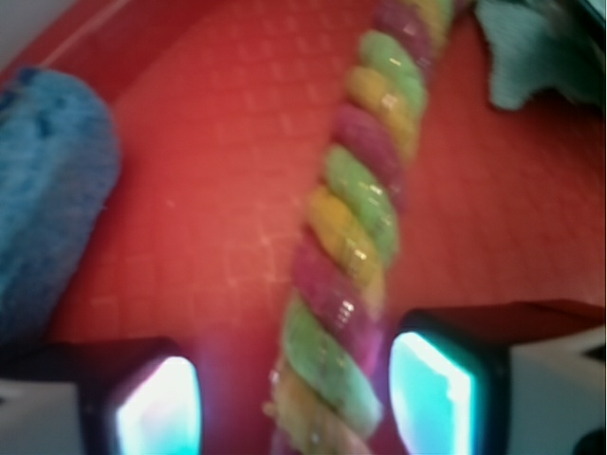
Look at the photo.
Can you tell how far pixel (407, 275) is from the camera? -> About 6.7 cm.
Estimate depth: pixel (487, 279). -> About 6.7 cm.
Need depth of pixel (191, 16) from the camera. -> About 7.9 cm.
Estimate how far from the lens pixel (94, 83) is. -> About 7.2 cm.
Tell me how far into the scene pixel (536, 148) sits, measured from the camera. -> About 7.4 cm.
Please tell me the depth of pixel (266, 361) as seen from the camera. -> About 6.3 cm.
